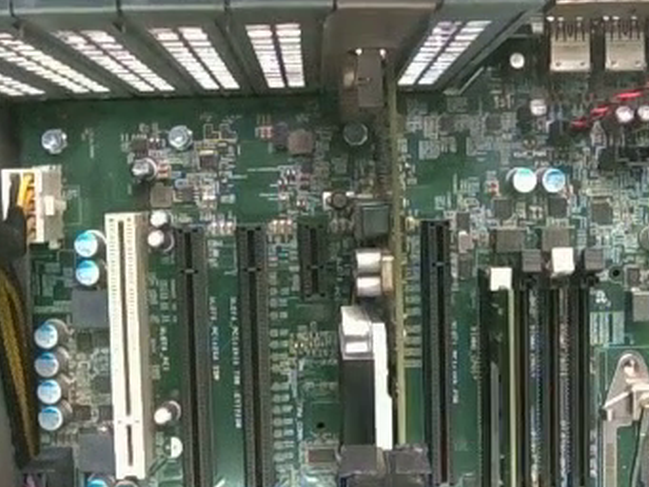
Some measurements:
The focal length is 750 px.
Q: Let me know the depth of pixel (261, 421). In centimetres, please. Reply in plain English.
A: Estimated at 25.2 centimetres.
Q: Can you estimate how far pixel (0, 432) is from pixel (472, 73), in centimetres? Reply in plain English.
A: Looks like 19.3 centimetres.
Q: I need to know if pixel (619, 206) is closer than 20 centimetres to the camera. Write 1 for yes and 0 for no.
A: 0
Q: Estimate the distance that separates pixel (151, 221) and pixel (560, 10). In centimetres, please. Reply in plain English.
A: Close to 14.3 centimetres.
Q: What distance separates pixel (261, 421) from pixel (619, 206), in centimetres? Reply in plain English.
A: Around 14.1 centimetres, point to point.
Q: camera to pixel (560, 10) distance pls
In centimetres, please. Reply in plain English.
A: 22.2 centimetres.
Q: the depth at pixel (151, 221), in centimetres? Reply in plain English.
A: Roughly 24.4 centimetres.
